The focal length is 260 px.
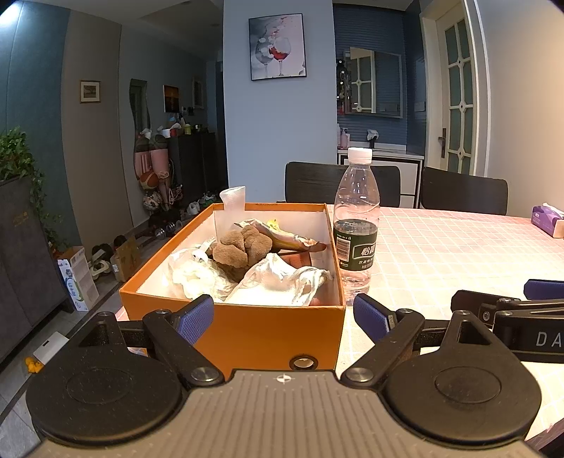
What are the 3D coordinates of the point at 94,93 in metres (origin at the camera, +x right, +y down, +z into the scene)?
(-1.747, -1.281, 1.635)

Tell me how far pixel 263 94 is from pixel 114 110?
1533mm

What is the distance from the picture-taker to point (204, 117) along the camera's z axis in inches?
152.95

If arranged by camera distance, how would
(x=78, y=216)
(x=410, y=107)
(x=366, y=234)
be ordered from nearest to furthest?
(x=366, y=234), (x=78, y=216), (x=410, y=107)

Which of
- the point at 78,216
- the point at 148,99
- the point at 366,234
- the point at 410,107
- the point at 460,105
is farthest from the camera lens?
the point at 148,99

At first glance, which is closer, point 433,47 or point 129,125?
point 433,47

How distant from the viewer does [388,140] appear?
8.013 ft

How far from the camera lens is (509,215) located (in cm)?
95.3

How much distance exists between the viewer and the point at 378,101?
2.290 metres

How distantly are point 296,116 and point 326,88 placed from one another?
13.18 inches

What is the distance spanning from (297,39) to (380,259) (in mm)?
1963

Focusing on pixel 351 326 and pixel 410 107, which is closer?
pixel 351 326

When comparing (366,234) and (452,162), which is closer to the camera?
(366,234)

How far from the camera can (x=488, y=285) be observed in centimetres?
38.9

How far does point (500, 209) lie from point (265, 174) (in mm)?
1742

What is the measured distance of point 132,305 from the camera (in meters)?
0.210

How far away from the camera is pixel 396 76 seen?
7.040 ft

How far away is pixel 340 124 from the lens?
2.430 meters

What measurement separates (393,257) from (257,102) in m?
1.847

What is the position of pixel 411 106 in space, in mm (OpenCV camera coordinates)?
(1216, -1263, 2157)

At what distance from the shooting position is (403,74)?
6.961 feet

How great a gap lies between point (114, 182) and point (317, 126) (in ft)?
6.504

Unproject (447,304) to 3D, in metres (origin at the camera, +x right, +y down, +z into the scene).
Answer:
(0.255, 0.111, 0.353)
